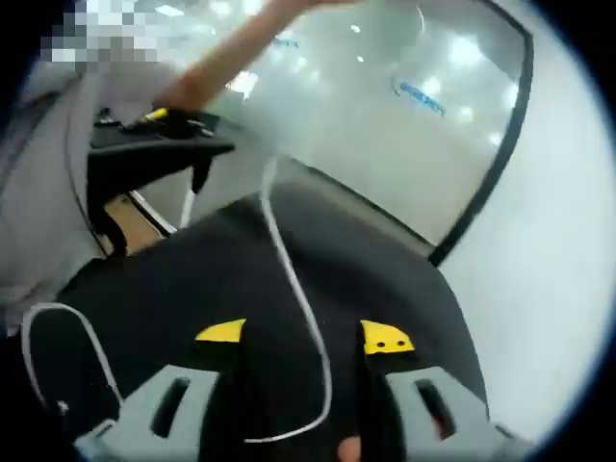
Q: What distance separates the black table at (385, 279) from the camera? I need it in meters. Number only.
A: 0.392
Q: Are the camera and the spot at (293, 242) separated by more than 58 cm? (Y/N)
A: N
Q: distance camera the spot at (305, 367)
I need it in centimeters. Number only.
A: 16.5
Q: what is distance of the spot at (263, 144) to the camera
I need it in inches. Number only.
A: 30.7
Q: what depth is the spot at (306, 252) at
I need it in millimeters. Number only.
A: 342
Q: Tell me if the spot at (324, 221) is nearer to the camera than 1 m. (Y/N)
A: Y
